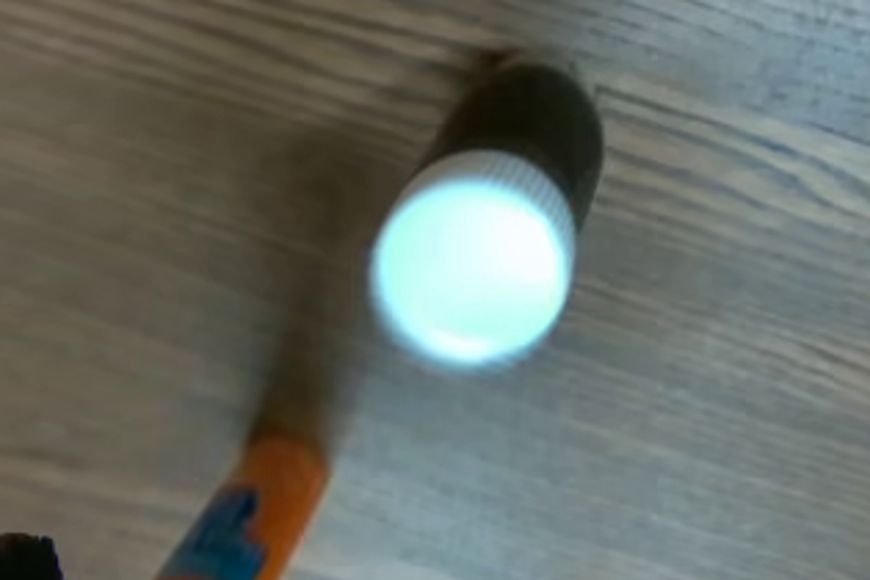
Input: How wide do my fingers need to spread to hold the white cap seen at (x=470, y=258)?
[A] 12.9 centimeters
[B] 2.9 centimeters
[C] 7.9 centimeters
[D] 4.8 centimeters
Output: B
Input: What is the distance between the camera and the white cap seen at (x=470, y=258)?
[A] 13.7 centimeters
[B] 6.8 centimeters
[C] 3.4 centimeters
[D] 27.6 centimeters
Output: A
